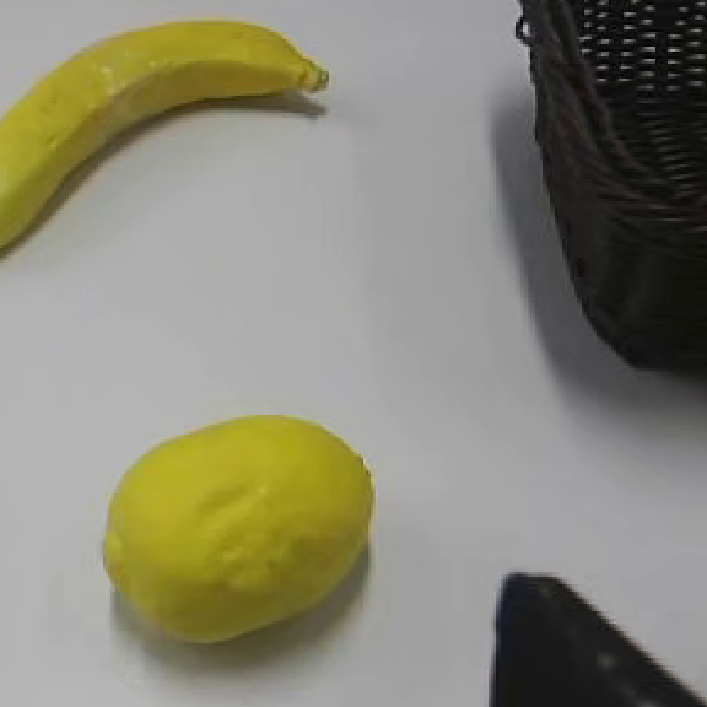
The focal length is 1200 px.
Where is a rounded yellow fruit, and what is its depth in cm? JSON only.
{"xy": [234, 524], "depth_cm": 33.5}
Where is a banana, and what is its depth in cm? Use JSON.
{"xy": [116, 119], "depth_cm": 49.7}
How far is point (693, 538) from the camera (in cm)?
39.7
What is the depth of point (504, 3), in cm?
59.3
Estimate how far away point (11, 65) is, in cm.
55.5
